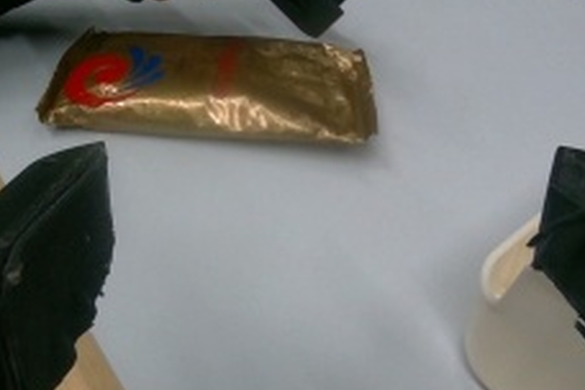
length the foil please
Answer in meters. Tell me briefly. Somewhere around 0.197 m.
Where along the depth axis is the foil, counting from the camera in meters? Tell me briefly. The foil sits about 0.331 m away.
